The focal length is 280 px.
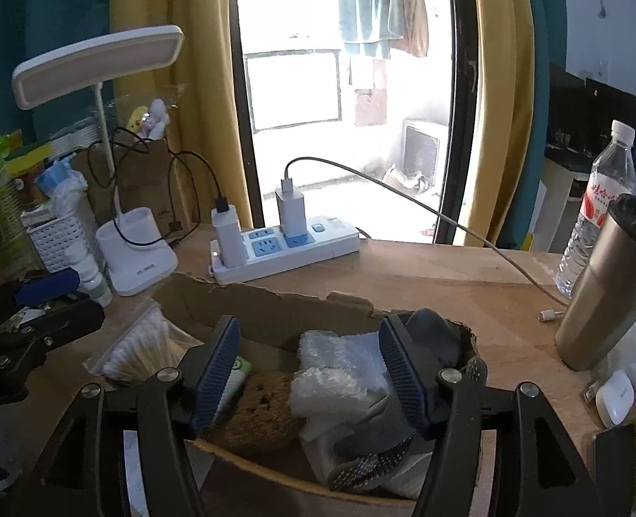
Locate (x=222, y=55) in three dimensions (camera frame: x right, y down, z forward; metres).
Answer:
(-0.151, -0.323, 0.347)

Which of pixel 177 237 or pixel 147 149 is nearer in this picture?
pixel 147 149

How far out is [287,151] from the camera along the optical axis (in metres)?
1.971

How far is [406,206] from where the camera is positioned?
1951 millimetres

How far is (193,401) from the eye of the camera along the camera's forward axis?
68 mm

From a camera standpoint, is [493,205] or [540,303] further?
[493,205]

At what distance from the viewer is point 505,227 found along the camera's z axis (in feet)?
2.791

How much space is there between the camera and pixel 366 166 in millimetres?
2021

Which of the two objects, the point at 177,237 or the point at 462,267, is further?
the point at 177,237

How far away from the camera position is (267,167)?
6.495 feet

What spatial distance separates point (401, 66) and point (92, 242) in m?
1.598

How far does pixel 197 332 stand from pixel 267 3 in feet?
6.104

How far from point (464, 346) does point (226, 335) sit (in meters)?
0.160

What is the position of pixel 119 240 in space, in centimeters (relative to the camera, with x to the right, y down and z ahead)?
(-26.4, -2.1, 31.0)

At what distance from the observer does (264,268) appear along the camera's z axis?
331 mm

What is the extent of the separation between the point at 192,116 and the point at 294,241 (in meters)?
0.292

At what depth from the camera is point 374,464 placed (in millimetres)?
131

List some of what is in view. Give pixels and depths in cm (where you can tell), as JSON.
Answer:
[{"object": "steel tumbler", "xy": [612, 285]}, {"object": "torn cardboard box", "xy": [267, 308], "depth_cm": 22.6}, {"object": "brown sponge", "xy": [262, 408], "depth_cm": 17.2}, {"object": "power strip", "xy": [285, 247], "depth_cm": 34.3}]
